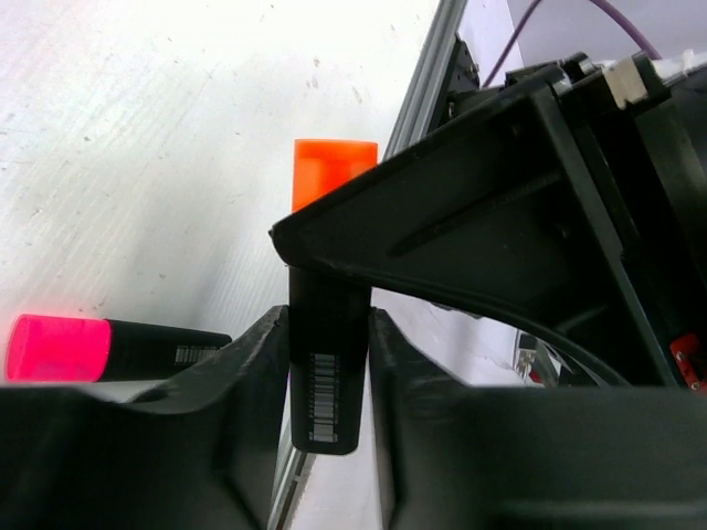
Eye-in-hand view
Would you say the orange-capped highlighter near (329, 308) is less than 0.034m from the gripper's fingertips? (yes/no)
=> Yes
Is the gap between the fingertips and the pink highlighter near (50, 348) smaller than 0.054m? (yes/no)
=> No
